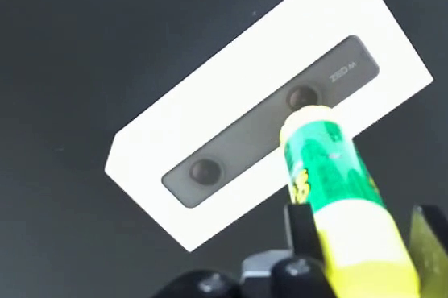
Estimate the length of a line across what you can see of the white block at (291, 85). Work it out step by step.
Physical size ≈ 15.3 cm
Endpoints: (131, 198), (392, 14)
Size in pixels = √((392 - 131)² + (198 - 14)²) = 319 px
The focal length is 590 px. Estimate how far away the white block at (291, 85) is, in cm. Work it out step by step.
Distance = focal length × physical size / size in pixels = 590 × 15.3 / 319 = 28.3 cm
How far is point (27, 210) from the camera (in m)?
0.35
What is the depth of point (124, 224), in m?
0.36
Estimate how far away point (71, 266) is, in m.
0.37
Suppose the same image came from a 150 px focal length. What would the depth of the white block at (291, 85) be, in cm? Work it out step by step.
Distance = focal length × physical size / size in pixels = 150 × 15.3 / 319 = 7.2 cm
